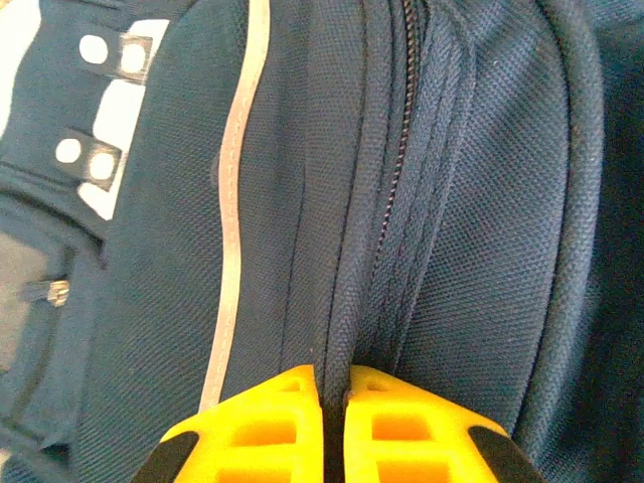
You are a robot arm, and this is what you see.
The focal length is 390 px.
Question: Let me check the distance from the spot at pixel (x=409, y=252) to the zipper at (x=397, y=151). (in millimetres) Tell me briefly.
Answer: Estimated: 22 mm.

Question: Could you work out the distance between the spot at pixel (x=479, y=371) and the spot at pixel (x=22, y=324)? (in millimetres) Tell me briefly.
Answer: Roughly 267 mm.

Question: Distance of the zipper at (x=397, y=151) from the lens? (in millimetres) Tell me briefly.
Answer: Looks like 82 mm.

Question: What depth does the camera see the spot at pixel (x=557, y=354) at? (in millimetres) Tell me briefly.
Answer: Somewhere near 78 mm.

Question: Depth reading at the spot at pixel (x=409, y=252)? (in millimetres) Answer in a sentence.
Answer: It's roughly 88 mm from the lens.

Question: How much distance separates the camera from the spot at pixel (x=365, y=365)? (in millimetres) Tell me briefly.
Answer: 91 mm.

